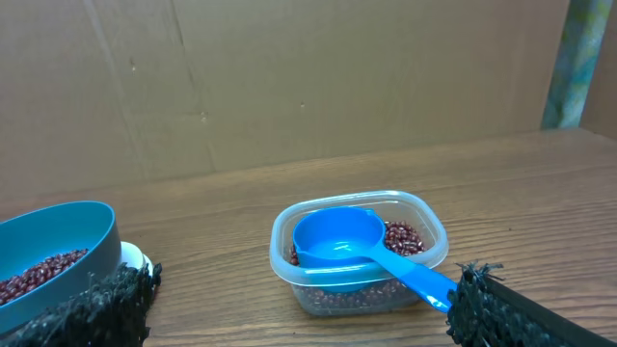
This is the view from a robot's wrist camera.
Input: How far are you from the small blue plastic scoop? Measure from the fingertips. Roughly is fine.
Output: 25 centimetres
Input: Sideways, where's the teal-blue bowl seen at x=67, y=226 compared to the fingertips? Roughly is fine.
Output: left 28 centimetres
Input: By how much should the gripper move forward to bring its tips level with the teal-blue bowl? Roughly is fine.
Output: 23 centimetres
